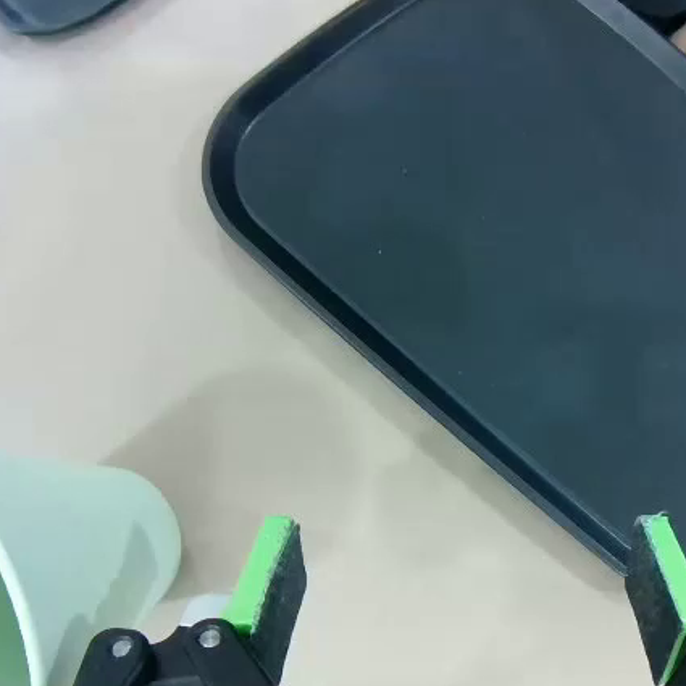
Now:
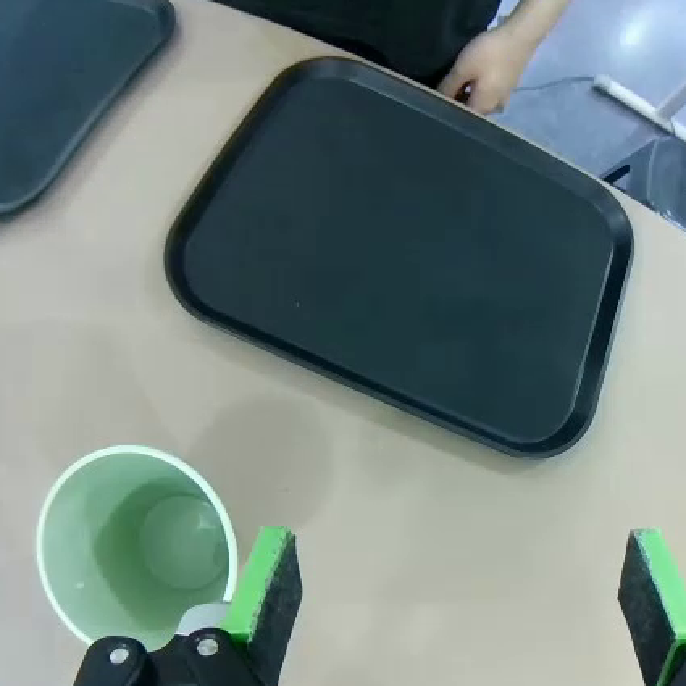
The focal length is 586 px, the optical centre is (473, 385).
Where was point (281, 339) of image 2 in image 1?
[336, 295]
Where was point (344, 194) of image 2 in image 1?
[497, 116]
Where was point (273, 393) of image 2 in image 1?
[299, 371]
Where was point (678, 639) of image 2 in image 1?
on the gripper
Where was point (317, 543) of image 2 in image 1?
hidden
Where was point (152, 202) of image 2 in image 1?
[225, 58]
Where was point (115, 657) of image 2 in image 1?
on the gripper
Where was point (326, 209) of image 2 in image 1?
[465, 128]
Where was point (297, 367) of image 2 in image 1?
[348, 343]
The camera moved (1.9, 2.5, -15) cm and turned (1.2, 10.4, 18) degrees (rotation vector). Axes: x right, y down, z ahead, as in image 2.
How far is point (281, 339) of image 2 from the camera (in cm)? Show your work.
Match in image 1: (336, 295)
Lens distortion: too large to triangulate
Estimated depth ~ 38.9 cm
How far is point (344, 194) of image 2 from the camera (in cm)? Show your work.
Match in image 1: (497, 116)
Lens distortion: too large to triangulate
Estimated depth ~ 42.8 cm
